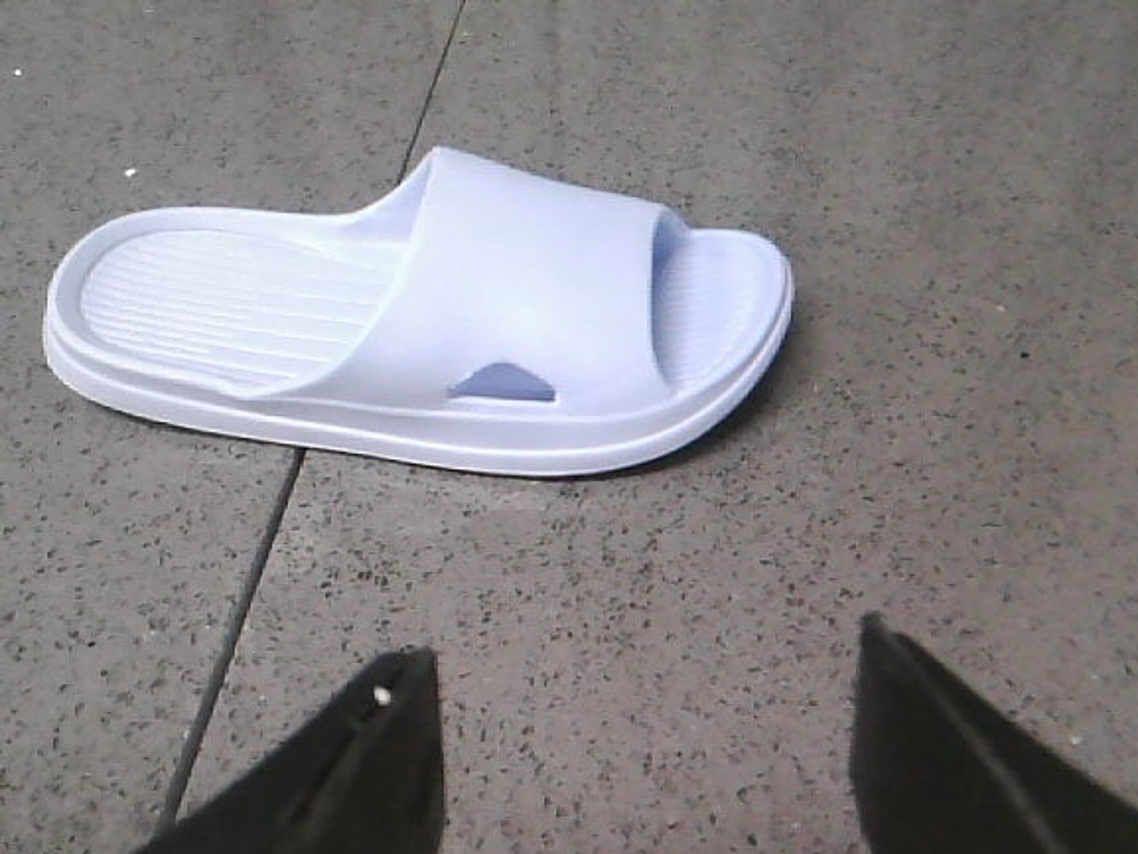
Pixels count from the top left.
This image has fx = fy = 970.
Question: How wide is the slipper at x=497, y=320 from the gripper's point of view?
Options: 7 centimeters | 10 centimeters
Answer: 10 centimeters

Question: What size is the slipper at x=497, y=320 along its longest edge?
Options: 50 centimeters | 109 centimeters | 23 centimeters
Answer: 23 centimeters

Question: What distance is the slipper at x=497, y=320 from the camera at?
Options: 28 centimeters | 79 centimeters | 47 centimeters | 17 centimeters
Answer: 28 centimeters

